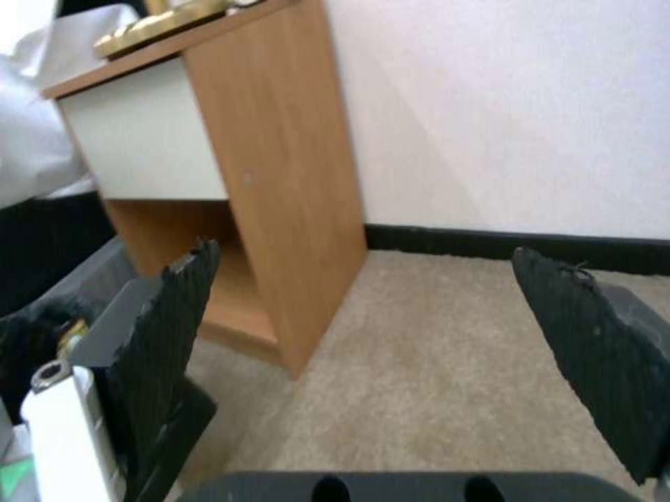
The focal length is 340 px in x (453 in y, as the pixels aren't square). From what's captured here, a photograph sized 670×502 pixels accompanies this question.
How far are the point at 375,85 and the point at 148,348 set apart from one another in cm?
62.6

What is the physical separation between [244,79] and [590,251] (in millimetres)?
606

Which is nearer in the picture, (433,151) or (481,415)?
(481,415)

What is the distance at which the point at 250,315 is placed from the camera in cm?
65.3

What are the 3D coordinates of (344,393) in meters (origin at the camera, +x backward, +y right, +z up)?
(-0.557, 0.014, -0.176)

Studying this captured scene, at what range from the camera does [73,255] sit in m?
0.709

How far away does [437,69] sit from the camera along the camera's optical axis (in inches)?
22.53

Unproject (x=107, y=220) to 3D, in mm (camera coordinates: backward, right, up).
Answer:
(-760, -516, 52)

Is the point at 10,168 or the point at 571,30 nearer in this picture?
the point at 571,30

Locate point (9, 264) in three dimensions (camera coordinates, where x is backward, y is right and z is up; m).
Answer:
(-0.627, -0.607, -0.019)

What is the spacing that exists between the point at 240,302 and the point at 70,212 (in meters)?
0.384

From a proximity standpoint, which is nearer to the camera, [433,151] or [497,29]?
[497,29]

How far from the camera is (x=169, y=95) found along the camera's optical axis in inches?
17.26

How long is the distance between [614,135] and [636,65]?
0.242ft

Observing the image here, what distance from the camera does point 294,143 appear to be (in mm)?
571

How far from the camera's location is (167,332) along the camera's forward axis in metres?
0.086

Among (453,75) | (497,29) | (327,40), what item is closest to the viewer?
(497,29)

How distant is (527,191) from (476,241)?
0.393 ft

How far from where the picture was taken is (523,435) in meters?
0.437

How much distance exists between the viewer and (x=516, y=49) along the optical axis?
504mm

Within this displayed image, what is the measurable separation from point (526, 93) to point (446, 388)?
365 mm

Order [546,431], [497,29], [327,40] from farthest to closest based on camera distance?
[327,40], [497,29], [546,431]

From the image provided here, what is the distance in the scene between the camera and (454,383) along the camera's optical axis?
0.515 meters
